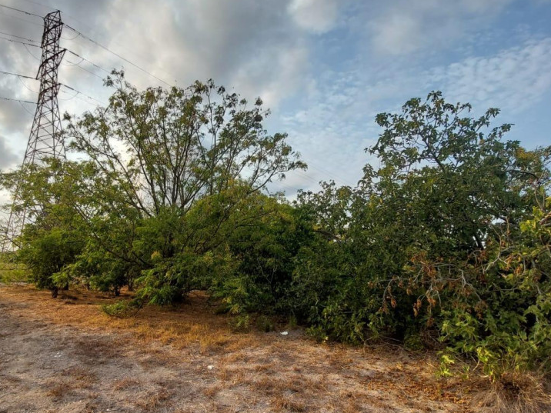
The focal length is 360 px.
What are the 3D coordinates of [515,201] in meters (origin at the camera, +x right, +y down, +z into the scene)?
(3.21, -0.03, 5.61)

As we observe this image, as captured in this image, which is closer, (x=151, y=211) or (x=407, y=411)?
(x=407, y=411)

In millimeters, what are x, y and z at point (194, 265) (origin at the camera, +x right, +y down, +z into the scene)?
(-1655, 1198, 6950)

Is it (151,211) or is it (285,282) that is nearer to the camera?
(285,282)

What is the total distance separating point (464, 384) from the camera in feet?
14.2

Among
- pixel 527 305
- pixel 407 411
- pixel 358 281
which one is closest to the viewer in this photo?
pixel 407 411

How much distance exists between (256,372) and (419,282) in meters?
2.57

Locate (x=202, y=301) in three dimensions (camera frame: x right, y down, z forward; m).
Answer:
(-2.13, 2.76, 9.93)

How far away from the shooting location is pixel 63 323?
647 cm

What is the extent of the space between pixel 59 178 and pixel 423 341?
292 inches

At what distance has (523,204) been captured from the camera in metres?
5.59

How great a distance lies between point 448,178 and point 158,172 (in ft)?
20.8

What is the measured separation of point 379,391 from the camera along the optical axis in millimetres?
4098

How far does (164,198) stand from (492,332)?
7.19m

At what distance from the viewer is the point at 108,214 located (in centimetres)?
759

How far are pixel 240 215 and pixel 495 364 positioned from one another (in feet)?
16.2

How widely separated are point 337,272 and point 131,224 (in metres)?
4.49

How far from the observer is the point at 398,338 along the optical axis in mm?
6215

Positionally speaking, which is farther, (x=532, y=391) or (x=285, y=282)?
(x=285, y=282)

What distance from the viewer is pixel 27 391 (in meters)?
3.24

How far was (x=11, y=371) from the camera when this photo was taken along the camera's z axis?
376 centimetres

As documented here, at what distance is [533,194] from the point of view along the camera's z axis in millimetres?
5173

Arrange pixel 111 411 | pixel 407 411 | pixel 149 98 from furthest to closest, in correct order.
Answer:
pixel 149 98, pixel 407 411, pixel 111 411
